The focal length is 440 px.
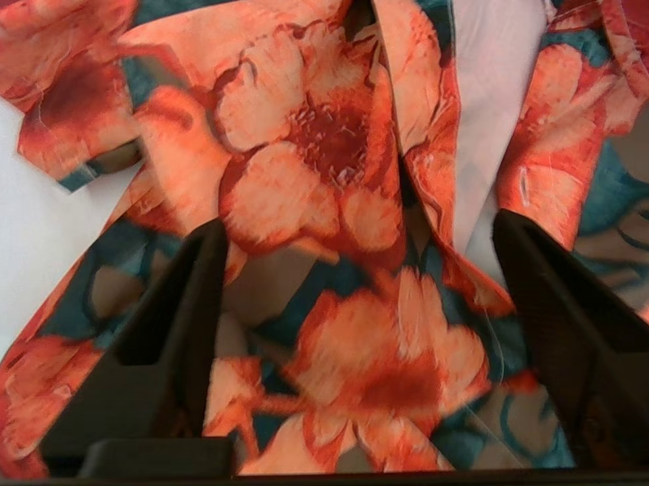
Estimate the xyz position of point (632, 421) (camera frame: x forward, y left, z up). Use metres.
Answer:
(0.068, -0.048, -0.028)

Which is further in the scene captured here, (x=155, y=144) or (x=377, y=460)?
(x=377, y=460)

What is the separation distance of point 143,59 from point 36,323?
0.358ft

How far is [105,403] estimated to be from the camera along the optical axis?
6.8cm

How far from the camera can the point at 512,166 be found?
0.658 feet

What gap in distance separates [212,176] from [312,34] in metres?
0.066

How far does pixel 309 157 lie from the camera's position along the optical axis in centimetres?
16.6

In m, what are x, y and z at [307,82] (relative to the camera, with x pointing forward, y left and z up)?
(0.167, 0.007, 0.061)

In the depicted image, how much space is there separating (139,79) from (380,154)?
0.289 feet

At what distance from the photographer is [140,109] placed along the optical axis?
13.4 centimetres

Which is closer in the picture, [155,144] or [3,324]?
[155,144]

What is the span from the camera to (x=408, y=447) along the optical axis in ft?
0.651

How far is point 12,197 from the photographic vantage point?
18.3cm

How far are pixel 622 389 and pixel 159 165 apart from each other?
0.129 m

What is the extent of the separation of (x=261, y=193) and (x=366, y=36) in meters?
0.080

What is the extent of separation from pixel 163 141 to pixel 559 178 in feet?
0.552

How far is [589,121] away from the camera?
0.641 ft

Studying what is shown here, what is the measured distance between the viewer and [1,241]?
0.183 meters

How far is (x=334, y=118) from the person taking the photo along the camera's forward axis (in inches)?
6.82

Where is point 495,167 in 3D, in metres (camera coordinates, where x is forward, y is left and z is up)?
(0.201, -0.078, 0.035)
